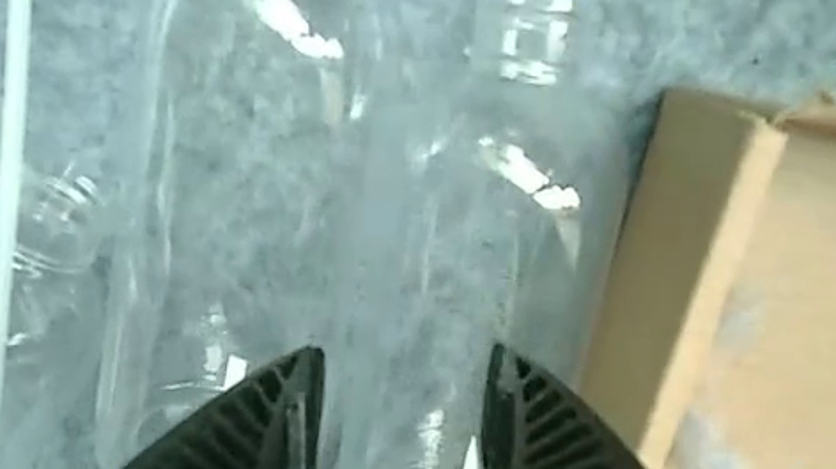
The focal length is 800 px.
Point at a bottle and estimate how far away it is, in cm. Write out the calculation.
Position in the image: (496, 184)
Opposite edges: (349, 273), (586, 335)
Apparent size = sqrt((586 - 349)^2 + (335 - 273)^2) = 245 px
True size ≈ 5.1 cm
Distance = focal length * true size / apparent size = 800 * 5.1 / 245 = 16.7 cm
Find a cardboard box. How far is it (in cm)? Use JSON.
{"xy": [803, 207], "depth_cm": 15.7}
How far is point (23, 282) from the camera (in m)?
0.16
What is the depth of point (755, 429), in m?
0.17
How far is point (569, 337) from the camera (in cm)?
16.6
